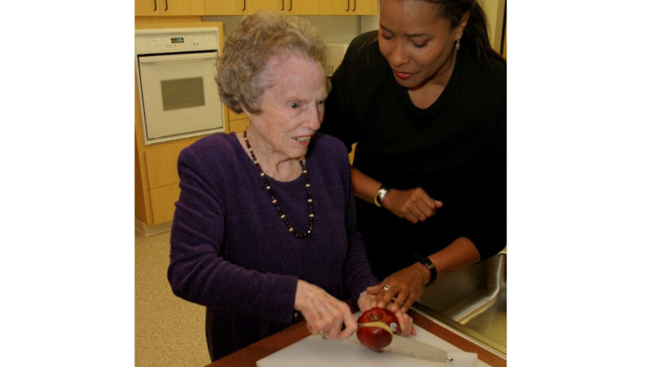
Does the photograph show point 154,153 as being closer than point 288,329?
No

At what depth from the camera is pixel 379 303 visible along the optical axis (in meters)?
1.10

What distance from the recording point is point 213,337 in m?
1.22

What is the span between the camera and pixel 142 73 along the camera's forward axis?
329cm

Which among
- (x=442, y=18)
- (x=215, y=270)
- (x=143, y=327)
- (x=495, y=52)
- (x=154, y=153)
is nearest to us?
(x=215, y=270)

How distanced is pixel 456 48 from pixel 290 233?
688 millimetres

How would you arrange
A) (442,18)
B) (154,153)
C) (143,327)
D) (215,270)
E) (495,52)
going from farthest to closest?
(154,153), (143,327), (495,52), (442,18), (215,270)

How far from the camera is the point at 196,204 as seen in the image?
1.04m

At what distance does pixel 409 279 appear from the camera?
1.18 meters

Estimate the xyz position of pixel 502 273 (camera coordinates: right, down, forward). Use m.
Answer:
(0.53, 0.27, 1.55)

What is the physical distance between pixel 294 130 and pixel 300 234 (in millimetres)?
240

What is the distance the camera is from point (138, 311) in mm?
2813

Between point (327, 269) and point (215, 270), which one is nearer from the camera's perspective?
point (215, 270)

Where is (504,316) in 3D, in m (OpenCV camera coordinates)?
(0.52, 0.39, 1.51)

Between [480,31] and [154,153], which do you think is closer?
[480,31]

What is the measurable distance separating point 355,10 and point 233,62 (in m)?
3.97

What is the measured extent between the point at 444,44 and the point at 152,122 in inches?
107

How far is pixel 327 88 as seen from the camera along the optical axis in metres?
1.14

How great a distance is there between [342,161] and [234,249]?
362 millimetres

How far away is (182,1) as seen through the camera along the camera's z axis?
3.48 m

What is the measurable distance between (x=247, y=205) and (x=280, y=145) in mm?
151

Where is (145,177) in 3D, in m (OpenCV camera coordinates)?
(-1.31, -0.05, 3.58)

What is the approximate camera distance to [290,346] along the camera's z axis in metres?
0.99
